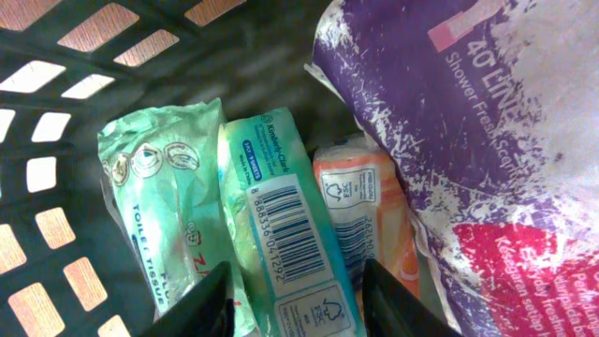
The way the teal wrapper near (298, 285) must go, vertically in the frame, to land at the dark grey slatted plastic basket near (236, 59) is up.
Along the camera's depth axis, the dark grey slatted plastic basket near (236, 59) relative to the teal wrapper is farther.
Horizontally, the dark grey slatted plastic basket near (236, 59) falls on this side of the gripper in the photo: left
